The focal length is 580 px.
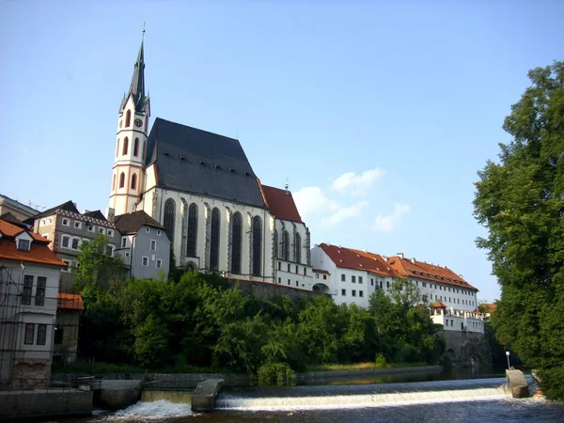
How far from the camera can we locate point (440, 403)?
33.1 m

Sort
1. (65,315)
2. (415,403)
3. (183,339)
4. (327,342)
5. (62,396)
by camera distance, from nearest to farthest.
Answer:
(62,396) < (415,403) < (65,315) < (183,339) < (327,342)

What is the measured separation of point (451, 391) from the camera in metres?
36.0

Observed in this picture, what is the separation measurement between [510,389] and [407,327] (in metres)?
36.7

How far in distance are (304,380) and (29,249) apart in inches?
1024

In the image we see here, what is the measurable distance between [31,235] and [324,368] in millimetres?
32696

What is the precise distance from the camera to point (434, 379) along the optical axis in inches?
2110

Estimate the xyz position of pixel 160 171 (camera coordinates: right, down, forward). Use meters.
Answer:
(-14.74, -4.84, 70.56)

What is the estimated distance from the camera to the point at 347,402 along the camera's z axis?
32219 millimetres

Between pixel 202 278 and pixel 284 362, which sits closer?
pixel 284 362

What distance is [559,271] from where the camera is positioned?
97.0 feet

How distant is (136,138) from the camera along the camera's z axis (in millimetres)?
71688

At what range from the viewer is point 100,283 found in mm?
51219

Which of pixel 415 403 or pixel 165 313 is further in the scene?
pixel 165 313

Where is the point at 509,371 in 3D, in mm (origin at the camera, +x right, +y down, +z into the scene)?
(15026, 10608, 38562)

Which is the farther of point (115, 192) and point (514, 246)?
point (115, 192)

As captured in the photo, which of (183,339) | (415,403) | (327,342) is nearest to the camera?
(415,403)

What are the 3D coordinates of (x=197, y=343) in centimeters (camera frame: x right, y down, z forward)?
(-693, 1087, 4797)

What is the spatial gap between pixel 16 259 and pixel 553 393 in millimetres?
30161

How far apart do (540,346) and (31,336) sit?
91.6 feet

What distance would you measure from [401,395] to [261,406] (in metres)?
8.84

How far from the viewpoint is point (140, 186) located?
7062 cm

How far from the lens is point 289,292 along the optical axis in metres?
73.4
